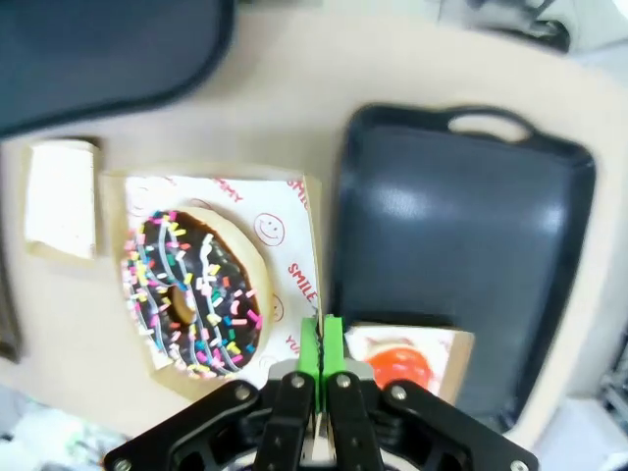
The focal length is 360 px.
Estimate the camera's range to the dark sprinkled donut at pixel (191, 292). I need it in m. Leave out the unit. 0.156
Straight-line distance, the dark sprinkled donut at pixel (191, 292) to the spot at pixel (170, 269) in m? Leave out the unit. 0.015
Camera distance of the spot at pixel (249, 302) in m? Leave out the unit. 0.149
